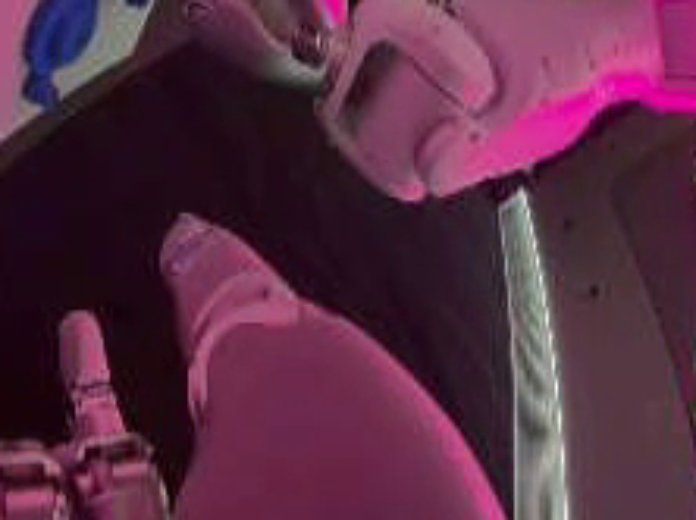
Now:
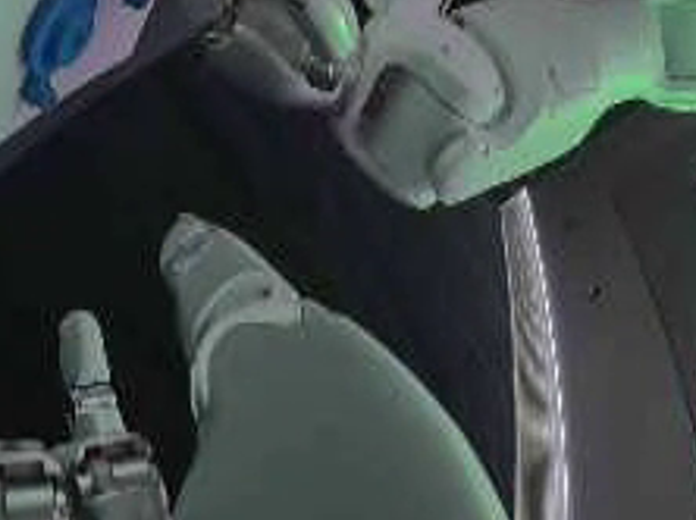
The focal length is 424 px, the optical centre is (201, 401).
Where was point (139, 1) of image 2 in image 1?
[140, 0]
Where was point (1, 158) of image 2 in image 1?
[3, 158]
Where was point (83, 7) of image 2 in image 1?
[84, 6]
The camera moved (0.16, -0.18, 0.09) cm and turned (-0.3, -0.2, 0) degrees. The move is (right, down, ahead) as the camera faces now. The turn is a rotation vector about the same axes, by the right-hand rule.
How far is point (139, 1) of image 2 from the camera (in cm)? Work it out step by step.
Same point in image 1: (140, 0)
Lens distortion: too large to triangulate
Depth by eye ~ 25.9 cm
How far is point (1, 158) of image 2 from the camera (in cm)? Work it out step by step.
Same point in image 1: (3, 158)
Lens distortion: too large to triangulate
Depth by eye ~ 31.3 cm
